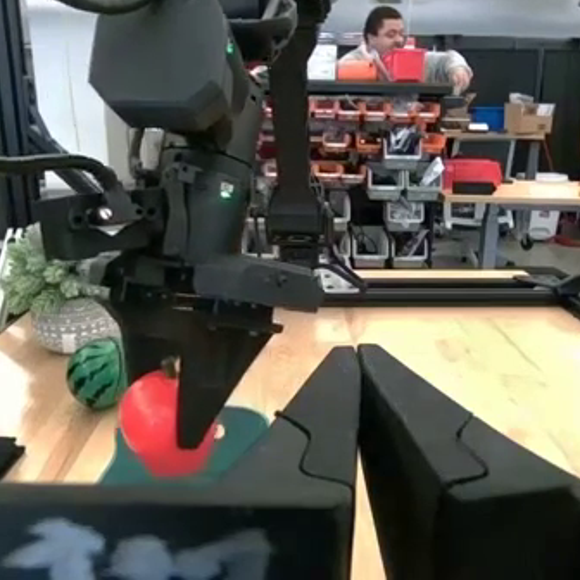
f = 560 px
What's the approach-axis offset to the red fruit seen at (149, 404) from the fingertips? Approx. 17.6 centimeters.
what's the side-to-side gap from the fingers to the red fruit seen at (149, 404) Just about 9.7 centimeters to the left.
